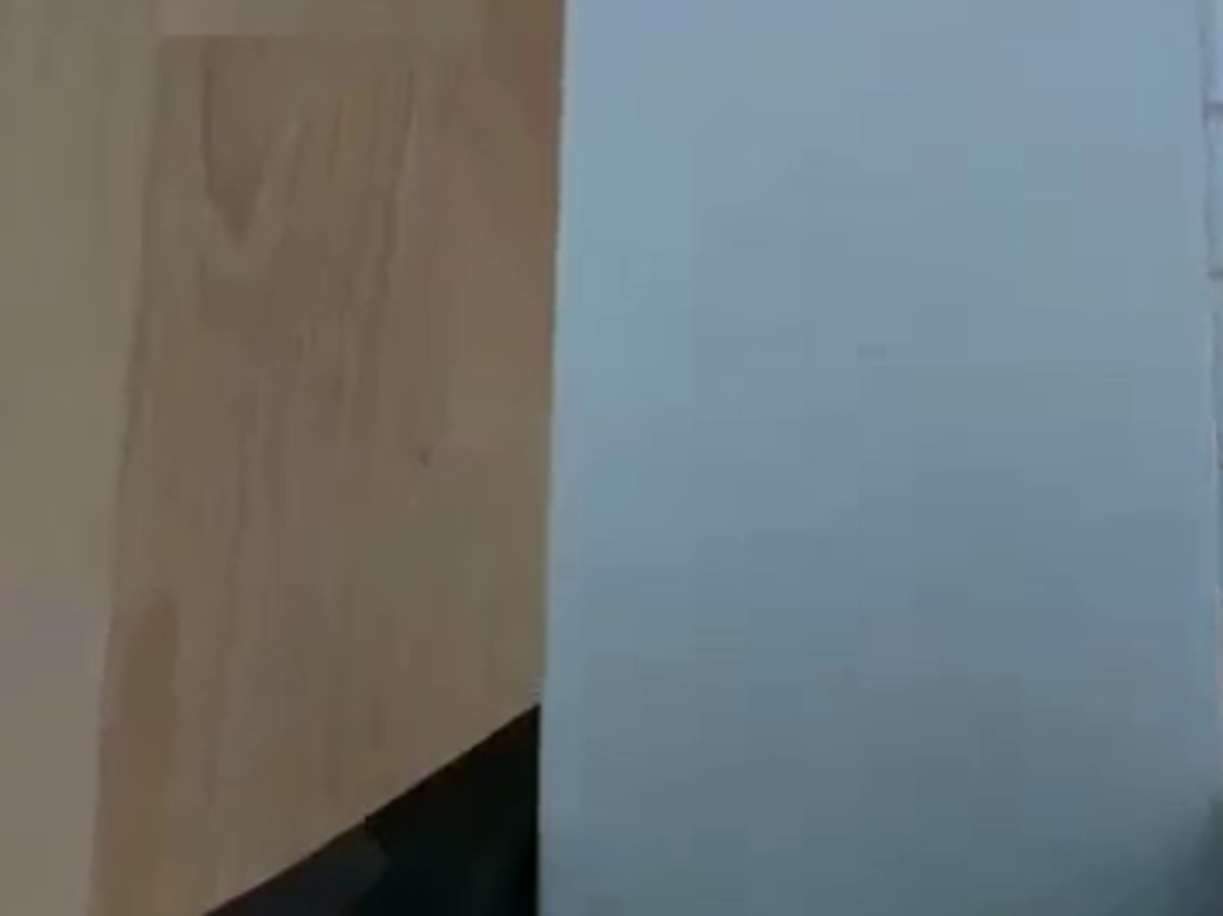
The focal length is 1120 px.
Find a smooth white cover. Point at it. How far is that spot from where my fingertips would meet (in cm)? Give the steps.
Where the fingertips would meet: at (868, 739), depth ≈ 10.9 cm
Smooth white cover: at (873, 373), depth ≈ 8.2 cm
Forward = object depth - fingertip depth = 8.2 - 10.9 = -2.7 cm
Right of the fingertips ≈ -0.2 cm
Down from the fingertips ≈ -3.1 cm
Distance = √(forward² + right² + down²) = √((-2.7)² + (-0.2)² + (-3.1)²) = 4.1 cm
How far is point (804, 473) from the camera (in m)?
0.081
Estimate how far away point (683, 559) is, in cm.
8.1
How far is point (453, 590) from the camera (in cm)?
14.8
